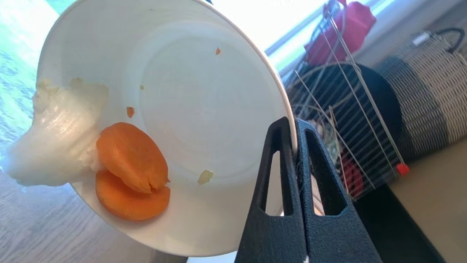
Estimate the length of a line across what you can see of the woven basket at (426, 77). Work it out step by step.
Real span ≈ 38.0 cm
Opposite edges: (411, 40), (452, 143)
Apparent span = sqrt((452 - 411)^2 + (143 - 40)^2) = 111 px
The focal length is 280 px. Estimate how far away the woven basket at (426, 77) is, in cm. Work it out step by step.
Distance = focal length * real span / apparent span = 280 * 38.0 / 111 = 95.9 cm
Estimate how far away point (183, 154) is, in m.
0.189
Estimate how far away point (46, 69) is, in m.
0.130
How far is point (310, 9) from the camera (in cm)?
153.1
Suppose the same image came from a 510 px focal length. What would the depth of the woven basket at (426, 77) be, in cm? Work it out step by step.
Distance = focal length * real span / apparent span = 510 * 38.0 / 111 = 174.6 cm
